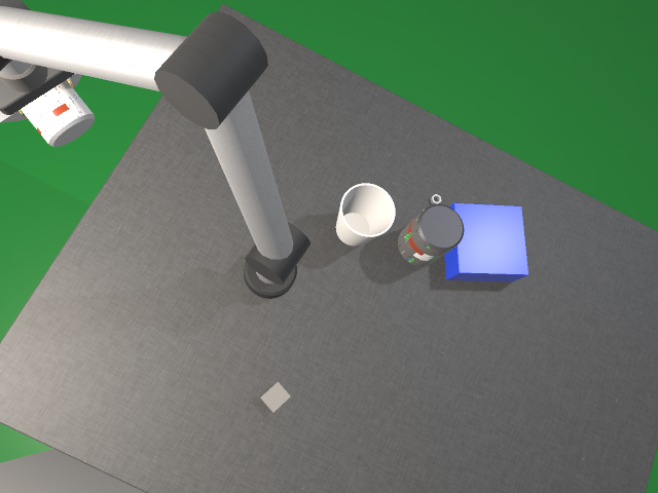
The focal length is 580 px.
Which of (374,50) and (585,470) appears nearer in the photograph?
(585,470)

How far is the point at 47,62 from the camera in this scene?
522 mm

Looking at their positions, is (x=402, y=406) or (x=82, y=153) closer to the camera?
(x=402, y=406)

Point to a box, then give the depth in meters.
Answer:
[488, 244], 0.945 meters

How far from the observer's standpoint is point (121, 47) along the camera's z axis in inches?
18.63

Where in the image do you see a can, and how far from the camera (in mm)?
[431,235], 872 mm

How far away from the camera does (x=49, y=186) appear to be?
71.45 inches

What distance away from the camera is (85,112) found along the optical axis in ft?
2.658

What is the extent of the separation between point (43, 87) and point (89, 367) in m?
0.391

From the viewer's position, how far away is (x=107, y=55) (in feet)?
1.575

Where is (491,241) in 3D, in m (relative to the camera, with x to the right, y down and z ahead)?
(0.265, -0.008, 0.948)

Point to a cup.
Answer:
(364, 214)

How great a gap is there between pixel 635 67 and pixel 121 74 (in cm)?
242.2

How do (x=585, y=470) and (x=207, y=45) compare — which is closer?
(x=207, y=45)

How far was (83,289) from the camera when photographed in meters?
0.868

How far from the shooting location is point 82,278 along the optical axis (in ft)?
2.859

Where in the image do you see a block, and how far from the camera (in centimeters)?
[276, 396], 86.1 centimeters

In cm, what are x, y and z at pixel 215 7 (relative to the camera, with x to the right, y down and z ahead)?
(-40.6, -85.3, 208.4)

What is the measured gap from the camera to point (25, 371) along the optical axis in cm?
82.5

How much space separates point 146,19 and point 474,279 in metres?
1.606

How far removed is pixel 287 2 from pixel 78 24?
1.791 metres
